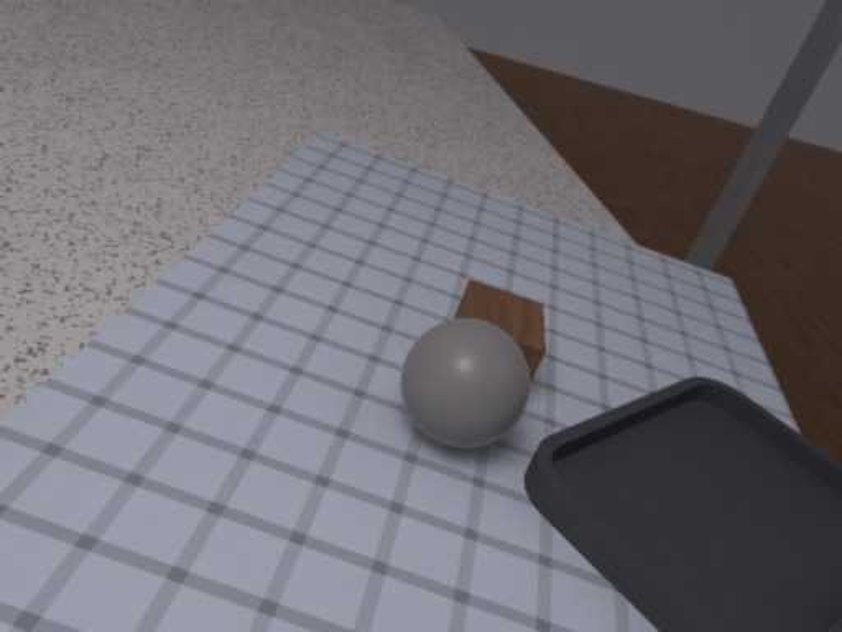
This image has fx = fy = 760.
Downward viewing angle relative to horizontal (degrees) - 30 degrees
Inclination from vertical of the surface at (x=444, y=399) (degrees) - 13 degrees
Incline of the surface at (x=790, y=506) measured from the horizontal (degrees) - 0 degrees
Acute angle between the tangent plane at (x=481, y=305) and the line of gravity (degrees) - 90 degrees
